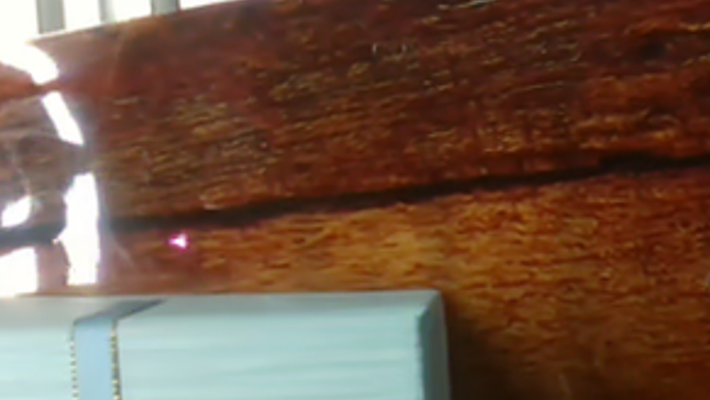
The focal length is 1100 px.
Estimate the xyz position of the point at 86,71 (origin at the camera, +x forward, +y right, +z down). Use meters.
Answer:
(0.356, -0.081, -0.039)

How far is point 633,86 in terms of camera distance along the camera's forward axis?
29.2 cm

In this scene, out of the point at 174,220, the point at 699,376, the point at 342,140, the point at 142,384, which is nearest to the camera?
the point at 142,384

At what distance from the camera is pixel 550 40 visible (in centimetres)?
30.0

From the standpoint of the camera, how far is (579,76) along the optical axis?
0.976 feet

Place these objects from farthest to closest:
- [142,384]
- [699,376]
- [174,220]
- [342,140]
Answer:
[174,220] > [342,140] > [699,376] > [142,384]

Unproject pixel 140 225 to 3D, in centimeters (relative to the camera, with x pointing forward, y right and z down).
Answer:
(35.1, -6.5, 0.8)

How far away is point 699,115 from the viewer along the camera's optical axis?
285 mm

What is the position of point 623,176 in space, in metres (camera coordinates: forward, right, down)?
(0.293, 0.072, -0.007)

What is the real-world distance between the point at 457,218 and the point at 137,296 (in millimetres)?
105

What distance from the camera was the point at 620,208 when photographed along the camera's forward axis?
11.56 inches

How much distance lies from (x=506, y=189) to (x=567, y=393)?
0.060 m

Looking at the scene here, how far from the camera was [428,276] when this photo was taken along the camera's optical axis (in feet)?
1.035

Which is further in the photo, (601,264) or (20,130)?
(20,130)

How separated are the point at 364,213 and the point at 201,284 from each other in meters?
0.058

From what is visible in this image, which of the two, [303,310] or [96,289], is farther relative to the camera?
[96,289]

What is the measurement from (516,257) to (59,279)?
0.486 ft

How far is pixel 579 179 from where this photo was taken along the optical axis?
0.298 m

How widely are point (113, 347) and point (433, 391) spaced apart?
0.071 metres

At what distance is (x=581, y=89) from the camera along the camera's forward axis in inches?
11.70

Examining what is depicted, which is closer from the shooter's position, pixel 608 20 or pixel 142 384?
pixel 142 384

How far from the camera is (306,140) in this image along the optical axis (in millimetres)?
329

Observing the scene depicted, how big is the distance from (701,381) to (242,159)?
0.149 metres
